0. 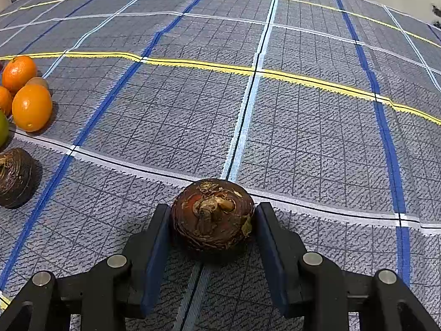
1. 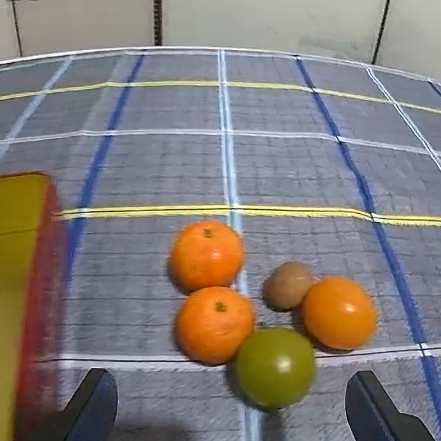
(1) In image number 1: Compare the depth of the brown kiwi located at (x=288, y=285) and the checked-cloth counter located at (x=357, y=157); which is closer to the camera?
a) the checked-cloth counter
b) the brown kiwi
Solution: b
